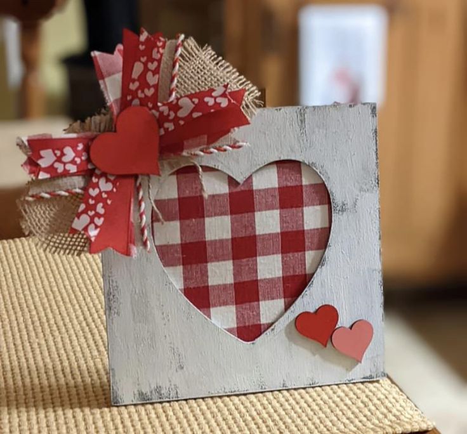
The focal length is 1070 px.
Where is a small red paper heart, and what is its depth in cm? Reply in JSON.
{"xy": [129, 144], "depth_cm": 74.4}
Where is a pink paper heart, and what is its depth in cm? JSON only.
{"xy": [353, 339], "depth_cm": 79.6}
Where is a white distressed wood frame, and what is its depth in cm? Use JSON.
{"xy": [277, 355], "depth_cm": 79.2}
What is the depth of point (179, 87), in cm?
75.4
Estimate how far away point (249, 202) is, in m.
0.772
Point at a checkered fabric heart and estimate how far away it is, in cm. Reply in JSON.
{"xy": [242, 242], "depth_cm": 77.6}
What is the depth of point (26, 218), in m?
0.754
